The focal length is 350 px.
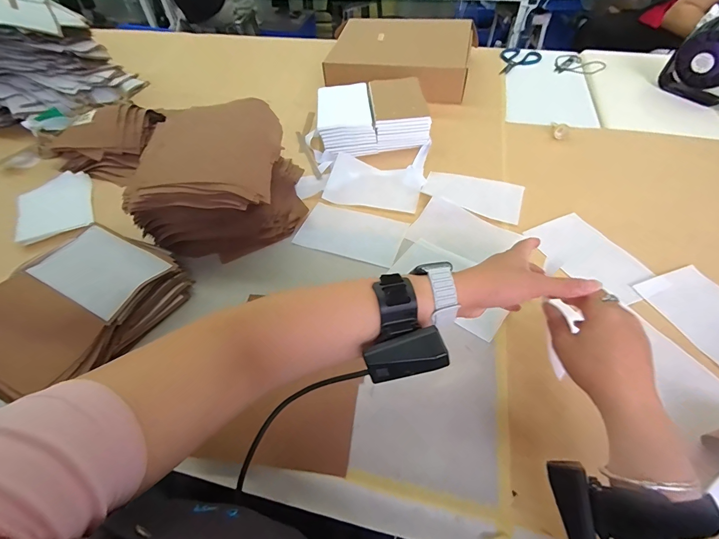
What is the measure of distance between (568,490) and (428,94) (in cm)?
84.9

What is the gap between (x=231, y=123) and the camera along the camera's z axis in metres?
0.627

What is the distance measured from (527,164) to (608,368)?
20.61 inches

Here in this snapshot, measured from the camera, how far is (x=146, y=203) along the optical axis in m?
0.515

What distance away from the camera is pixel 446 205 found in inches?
24.26

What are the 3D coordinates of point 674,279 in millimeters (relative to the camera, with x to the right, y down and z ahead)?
(449, 15, 499)

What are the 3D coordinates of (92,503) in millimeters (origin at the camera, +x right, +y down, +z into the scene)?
(-150, 131, 196)

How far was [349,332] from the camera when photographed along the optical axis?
1.044 ft

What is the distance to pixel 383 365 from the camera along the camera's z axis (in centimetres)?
29.8

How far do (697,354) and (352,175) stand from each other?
0.581 m

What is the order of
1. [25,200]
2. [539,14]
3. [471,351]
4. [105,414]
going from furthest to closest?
1. [539,14]
2. [25,200]
3. [471,351]
4. [105,414]

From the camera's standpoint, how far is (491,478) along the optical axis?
365 mm

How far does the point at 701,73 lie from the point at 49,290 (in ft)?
4.234

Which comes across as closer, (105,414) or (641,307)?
(105,414)

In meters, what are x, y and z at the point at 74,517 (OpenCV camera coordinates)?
(-0.154, 0.134, 0.189)

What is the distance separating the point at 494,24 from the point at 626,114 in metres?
1.977

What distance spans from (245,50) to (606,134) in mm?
1168

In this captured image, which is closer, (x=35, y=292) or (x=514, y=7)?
(x=35, y=292)

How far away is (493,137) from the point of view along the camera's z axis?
0.770 metres

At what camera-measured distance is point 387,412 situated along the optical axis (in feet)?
1.350

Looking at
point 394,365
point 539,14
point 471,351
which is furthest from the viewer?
point 539,14

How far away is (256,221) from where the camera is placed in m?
0.582

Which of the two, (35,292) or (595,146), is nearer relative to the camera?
(35,292)
